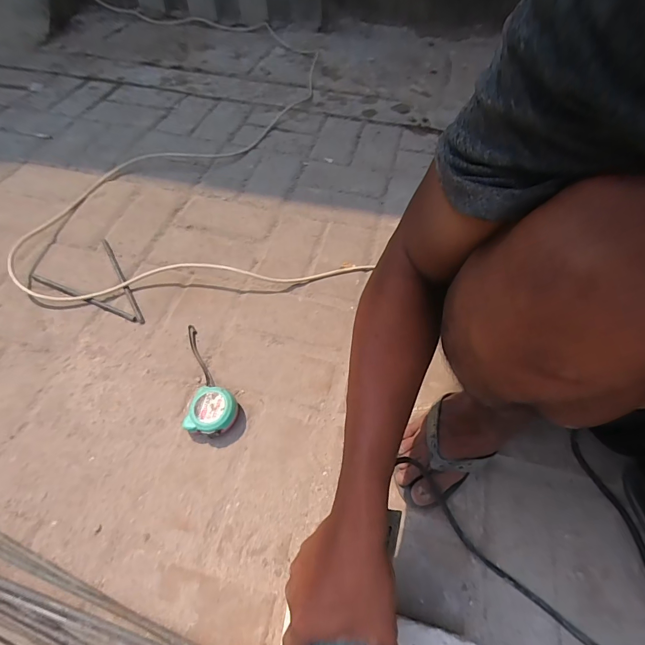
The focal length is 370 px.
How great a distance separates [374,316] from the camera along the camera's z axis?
0.313 metres

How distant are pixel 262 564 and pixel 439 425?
281 mm

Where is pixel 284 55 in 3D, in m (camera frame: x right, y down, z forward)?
(-0.137, -0.974, 1.332)

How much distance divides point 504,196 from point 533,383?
0.300 ft

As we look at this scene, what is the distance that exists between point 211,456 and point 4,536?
25.9 cm

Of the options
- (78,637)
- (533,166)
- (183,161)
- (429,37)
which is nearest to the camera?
(533,166)

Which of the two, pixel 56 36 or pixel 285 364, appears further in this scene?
pixel 56 36

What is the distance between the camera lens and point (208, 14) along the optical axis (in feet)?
5.480

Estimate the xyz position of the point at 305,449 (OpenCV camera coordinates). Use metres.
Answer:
(-0.023, 0.179, 0.515)

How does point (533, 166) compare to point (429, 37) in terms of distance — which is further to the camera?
point (429, 37)

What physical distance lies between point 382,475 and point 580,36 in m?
0.285

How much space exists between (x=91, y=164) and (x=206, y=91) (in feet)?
1.539

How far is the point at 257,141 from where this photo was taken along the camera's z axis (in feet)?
3.119

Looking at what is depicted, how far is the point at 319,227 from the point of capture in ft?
2.562

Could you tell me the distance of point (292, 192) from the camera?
84.2 centimetres

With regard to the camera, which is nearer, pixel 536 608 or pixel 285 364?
pixel 536 608

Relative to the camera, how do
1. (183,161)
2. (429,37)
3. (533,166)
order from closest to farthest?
(533,166)
(183,161)
(429,37)

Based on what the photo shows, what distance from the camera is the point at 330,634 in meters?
0.282

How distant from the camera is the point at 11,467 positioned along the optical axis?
1.630 feet

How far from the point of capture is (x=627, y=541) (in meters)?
0.468

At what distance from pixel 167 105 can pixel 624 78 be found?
4.229 ft

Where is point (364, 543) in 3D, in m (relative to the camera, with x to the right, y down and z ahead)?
(0.032, 0.167, 0.277)

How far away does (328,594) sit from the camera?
279 mm
